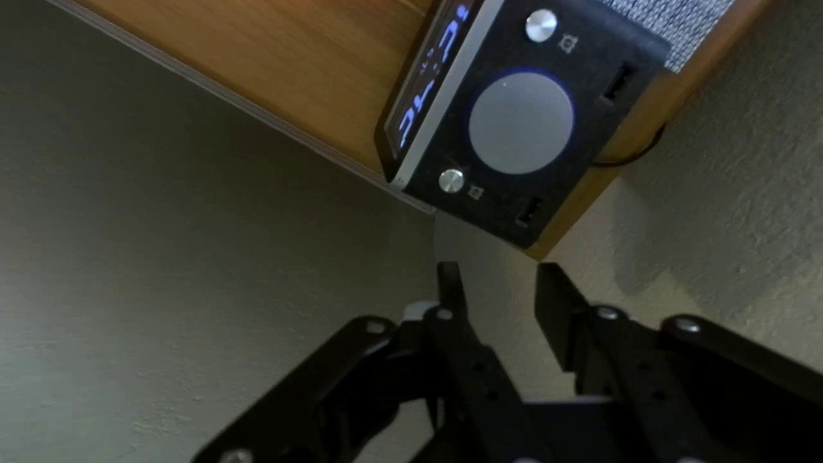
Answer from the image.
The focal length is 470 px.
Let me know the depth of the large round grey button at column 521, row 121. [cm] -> 18
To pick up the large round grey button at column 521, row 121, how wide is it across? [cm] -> 4
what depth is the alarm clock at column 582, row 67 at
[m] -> 0.17
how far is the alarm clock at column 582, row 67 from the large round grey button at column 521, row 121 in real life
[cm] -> 3
